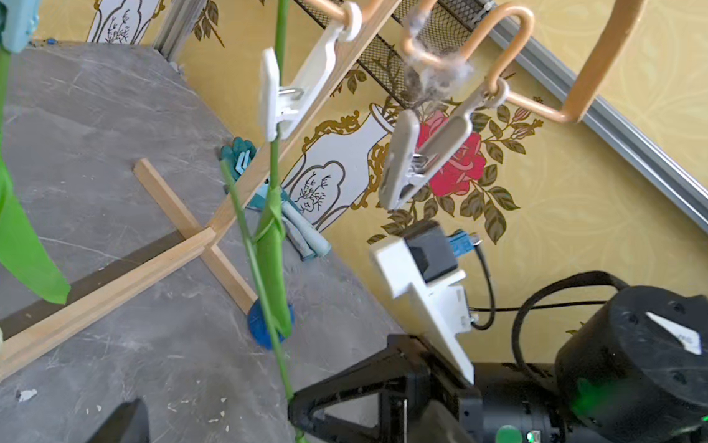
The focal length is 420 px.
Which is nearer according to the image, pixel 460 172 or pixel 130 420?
pixel 130 420

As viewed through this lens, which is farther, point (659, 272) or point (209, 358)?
point (659, 272)

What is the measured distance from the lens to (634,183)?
65.2cm

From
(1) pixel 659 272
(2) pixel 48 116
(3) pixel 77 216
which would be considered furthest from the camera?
(1) pixel 659 272

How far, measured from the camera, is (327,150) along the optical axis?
765 millimetres

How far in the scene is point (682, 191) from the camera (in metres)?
0.62

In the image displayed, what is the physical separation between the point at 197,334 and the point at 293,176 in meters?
0.41

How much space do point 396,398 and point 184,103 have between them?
61.0 cm

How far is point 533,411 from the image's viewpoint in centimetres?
26.8

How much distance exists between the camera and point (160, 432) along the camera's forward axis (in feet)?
1.16

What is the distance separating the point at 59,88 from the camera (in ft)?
1.63

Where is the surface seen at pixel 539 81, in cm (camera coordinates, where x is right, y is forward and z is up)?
(25.1, 63.5, 18.6)

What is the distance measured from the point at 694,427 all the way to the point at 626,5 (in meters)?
0.19

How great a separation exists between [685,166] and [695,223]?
0.07 meters

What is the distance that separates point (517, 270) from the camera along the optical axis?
2.401 feet

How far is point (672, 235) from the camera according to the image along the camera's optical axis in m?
0.66

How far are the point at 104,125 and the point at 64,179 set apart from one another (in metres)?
0.13

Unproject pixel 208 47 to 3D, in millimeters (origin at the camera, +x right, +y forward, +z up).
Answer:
(-292, 775, 326)

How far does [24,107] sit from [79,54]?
0.17 metres

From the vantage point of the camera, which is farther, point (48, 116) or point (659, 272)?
point (659, 272)

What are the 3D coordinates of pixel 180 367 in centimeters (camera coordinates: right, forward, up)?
(-17.5, 40.2, -13.7)

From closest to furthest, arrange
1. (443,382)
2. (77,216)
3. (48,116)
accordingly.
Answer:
(443,382) < (77,216) < (48,116)

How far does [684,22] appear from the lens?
58.4cm
